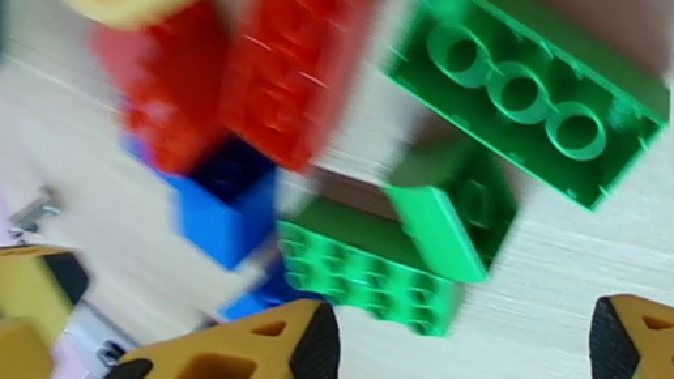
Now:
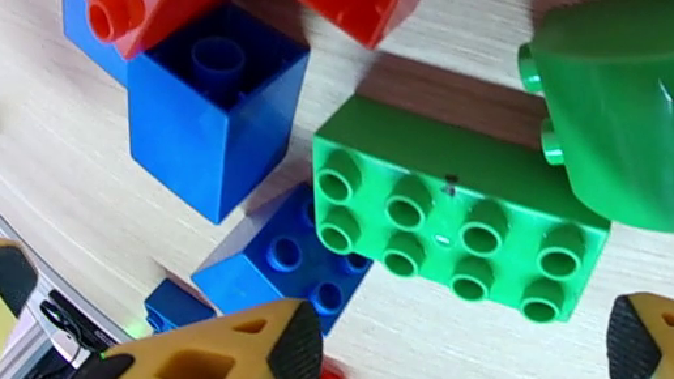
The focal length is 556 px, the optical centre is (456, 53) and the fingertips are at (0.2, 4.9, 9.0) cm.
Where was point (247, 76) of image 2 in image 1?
[242, 183]
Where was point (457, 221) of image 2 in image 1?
[362, 271]
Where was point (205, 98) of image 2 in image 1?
[219, 199]
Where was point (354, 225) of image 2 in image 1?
[307, 272]
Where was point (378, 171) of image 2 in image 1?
[316, 241]
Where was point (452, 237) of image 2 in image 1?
[362, 280]
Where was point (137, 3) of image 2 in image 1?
[173, 147]
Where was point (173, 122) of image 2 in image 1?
[199, 212]
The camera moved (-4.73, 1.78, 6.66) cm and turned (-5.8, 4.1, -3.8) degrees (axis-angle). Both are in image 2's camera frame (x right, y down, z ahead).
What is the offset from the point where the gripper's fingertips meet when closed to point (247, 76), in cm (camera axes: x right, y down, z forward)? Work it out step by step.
In image 1: (242, 183)
Lens distortion: too large to triangulate
Depth by eye ≈ 11.7 cm
Right of the camera ≈ -4.7 cm
Down from the camera ≈ 0.5 cm
From the fingertips = (right, down, depth) − fingertips = (-4.7, 0.5, 11.7) − (0.2, 4.9, 9.0) = (-4.9, -4.4, 2.7) cm
Would the fingertips close on that exact spot? no
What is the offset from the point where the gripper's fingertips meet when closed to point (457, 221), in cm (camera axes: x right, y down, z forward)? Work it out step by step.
In image 1: (362, 271)
Lens distortion: too large to triangulate
Depth by eye ≈ 10.7 cm
Right of the camera ≈ 0.0 cm
Down from the camera ≈ 3.4 cm
From the fingertips = (right, down, depth) − fingertips = (0.0, 3.4, 10.7) − (0.2, 4.9, 9.0) = (-0.2, -1.5, 1.7) cm
Would the fingertips close on that exact spot? no
